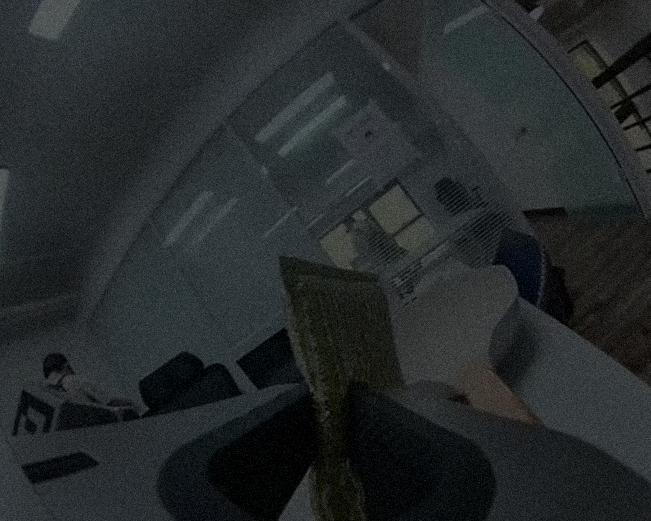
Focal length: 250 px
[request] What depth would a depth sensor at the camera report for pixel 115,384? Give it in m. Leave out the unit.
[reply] 2.49
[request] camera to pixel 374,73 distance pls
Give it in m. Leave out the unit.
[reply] 1.38
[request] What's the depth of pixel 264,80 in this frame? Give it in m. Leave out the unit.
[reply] 1.54
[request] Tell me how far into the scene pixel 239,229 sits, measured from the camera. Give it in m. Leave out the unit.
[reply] 1.74
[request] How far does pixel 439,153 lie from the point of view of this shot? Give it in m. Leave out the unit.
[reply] 1.36
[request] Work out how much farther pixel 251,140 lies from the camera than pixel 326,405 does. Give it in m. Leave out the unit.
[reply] 1.54
